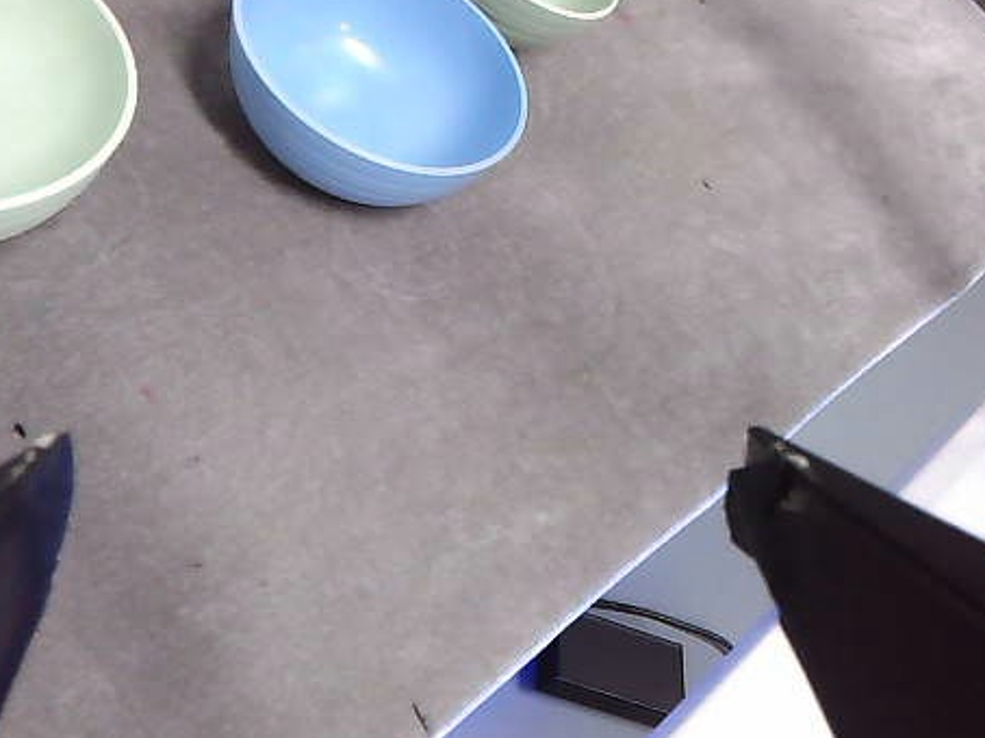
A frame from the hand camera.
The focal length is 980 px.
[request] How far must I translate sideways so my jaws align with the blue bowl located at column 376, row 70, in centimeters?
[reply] left: 1.6 centimeters
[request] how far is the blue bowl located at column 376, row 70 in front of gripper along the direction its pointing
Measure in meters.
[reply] 0.371 meters
